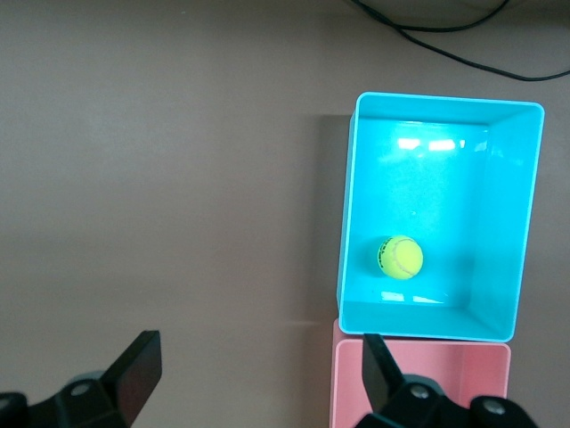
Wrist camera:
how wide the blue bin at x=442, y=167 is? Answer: 9.6 inches.
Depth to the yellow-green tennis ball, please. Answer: 19.4 inches.
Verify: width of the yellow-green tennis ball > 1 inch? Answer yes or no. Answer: Yes.
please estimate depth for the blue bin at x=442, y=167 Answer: 21.7 inches.
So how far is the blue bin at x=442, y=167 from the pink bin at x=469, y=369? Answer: 13.2 inches.
